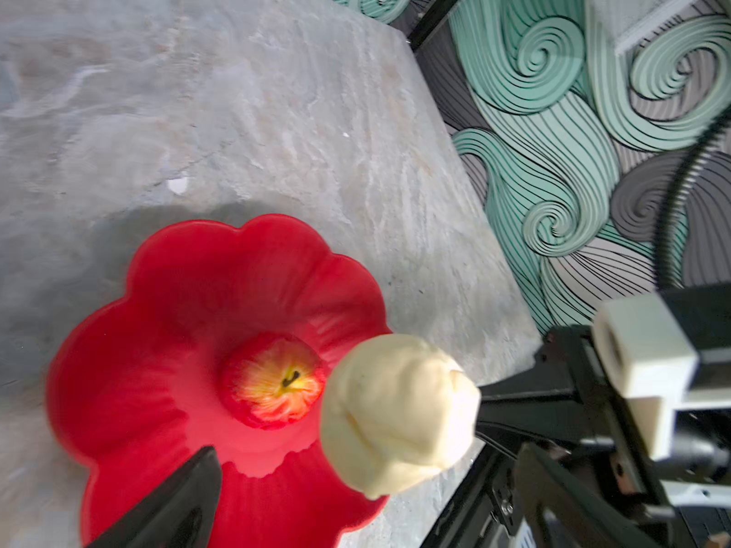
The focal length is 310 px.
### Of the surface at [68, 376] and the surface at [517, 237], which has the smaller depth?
the surface at [68, 376]

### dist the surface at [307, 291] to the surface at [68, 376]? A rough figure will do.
18 centimeters

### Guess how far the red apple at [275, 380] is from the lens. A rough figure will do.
21 centimeters

